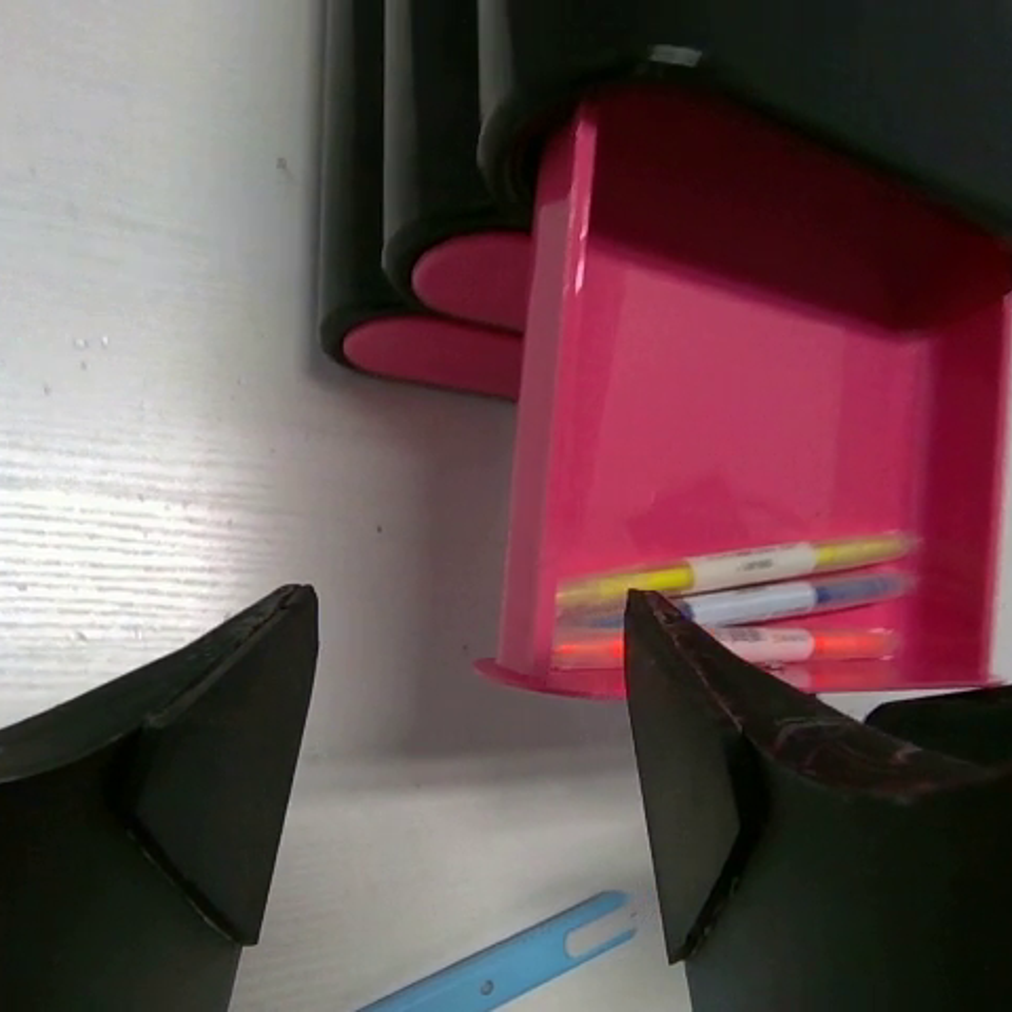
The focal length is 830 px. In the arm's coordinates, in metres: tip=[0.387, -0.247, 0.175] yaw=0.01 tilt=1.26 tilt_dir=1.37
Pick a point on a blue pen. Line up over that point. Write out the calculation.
Blue pen: at (576, 937)
Spot straight below the gripper: (231, 683)
Offset right in the image ≈ 0.139 m
Offset up in the image ≈ -0.088 m
Image right, in the arm's axes = (cos(yaw), sin(yaw)) = (cos(0.01), sin(0.01)) = (1.000, 0.010)
Image up, in the arm's axes = (-sin(yaw), cos(yaw)) = (-0.010, 1.000)
Move = offset right × image right + offset up × image up = 0.139 × (1.000, 0.010) + (-0.088) × (-0.010, 1.000) = (0.140, -0.087) m
New position = tip + move = (0.387, -0.247) + (0.140, -0.087) = (0.527, -0.334) m
Length of the move = √(0.140² + (-0.087)²) = 0.165 m
Lined up before the move (within 0.02 m)? 0.165 ≥ 0.02, so no
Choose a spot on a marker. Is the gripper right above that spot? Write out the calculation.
Marker: at (696, 574)
Spot straight below the gripper: (231, 683)
Offset right in the image ≈ 0.089 m
Offset up in the image ≈ 0.023 m
Image right, in the arm's axes = (cos(yaw), sin(yaw)) = (cos(0.01), sin(0.01)) = (1.000, 0.010)
Image up, in the arm's axes = (-sin(yaw), cos(yaw)) = (-0.010, 1.000)
Move = offset right × image right + offset up × image up = 0.089 × (1.000, 0.010) + 0.023 × (-0.010, 1.000) = (0.089, 0.024) m
New position = tip + move = (0.387, -0.247) + (0.089, 0.024) = (0.476, -0.223) m
Length of the move = √(0.089² + 0.024²) = 0.092 m
Lined up (within 0.02 m)? 0.092 ≥ 0.02, so no
